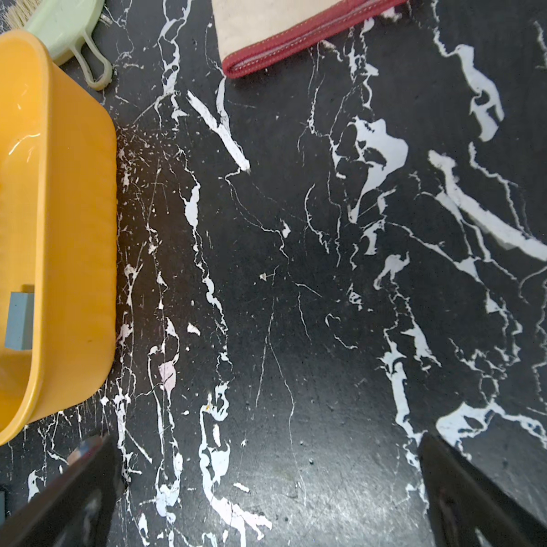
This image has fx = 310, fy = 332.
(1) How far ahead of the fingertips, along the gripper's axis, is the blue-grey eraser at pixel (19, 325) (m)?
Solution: 0.145 metres
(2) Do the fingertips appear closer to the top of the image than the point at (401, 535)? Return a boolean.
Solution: true
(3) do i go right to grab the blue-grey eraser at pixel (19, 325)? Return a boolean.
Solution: false
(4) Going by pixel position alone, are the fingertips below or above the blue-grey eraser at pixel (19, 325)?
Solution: below
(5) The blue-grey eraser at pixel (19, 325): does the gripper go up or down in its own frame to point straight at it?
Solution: down
